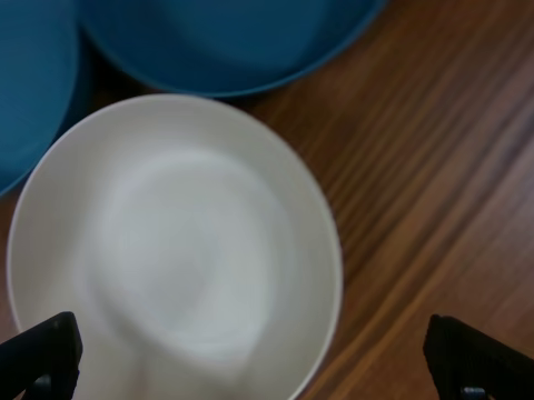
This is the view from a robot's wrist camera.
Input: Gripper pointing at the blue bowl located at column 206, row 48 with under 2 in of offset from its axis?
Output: Nope.
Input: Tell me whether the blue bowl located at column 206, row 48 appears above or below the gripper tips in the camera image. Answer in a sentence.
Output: The blue bowl located at column 206, row 48 appears above the gripper tips in the camera image.
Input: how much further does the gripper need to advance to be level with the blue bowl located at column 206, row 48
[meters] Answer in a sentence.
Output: Ignoring sideways offset, the blue bowl located at column 206, row 48 is ahead of the fingertips along the gripper's pointing direction by 0.197 m.
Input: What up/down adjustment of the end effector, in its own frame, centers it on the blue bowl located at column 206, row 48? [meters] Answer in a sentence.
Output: The up/down move of the end effector in its own frame that lines it up with the blue bowl located at column 206, row 48 is 0.063 m up.
